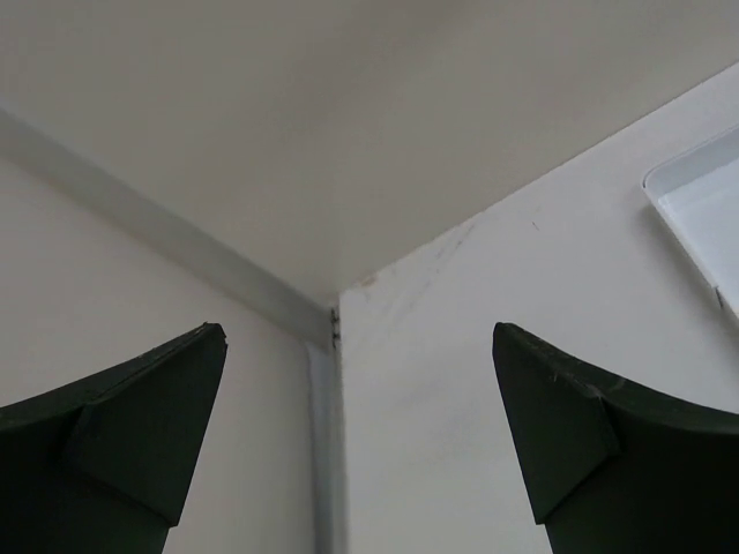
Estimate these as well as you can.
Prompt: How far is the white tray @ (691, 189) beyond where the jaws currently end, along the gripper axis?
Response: 243 millimetres from the fingertips.

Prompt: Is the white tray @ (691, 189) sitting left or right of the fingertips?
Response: The answer is right.

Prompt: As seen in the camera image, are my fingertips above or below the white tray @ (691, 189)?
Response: In the camera image, the fingertips are below the white tray @ (691, 189).

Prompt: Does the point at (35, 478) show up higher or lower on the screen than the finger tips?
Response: In the photo, the point at (35, 478) appears lower than the finger tips.

